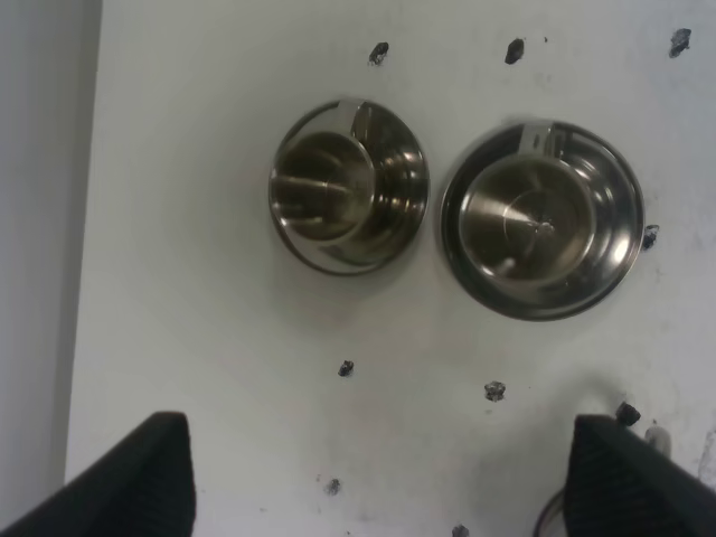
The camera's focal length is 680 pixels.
[request] At what distance from the camera does the point at (424, 101) appear, in cm? Reply in plain English.
[reply] The camera is separated from the point at (424, 101) by 35.0cm.
[request] Need the farther of the point at (642, 236) and the point at (156, 297) from the camera. Reply in plain English.
[reply] Comparing the point at (642, 236) with the point at (156, 297), the object at greater depth is the point at (156, 297).
[request] Determine whether the point at (554, 192) is located at a distance greater than 22cm from the camera.
[reply] Yes
[request] Depth of the point at (226, 496) from the viewer, in cm? Reply in plain English.
[reply] The distance between the lens and the point at (226, 496) is 41.3cm.
[request] How far away does the point at (406, 216) sit from the point where this was shot, in cm? Reply in plain English.
[reply] The point at (406, 216) appears at a camera distance of 35.1cm.
[request] distance camera the point at (233, 52)
Use cm. Reply in plain English.
[reply] From where the picture was taken, the point at (233, 52) is about 39.5cm away.
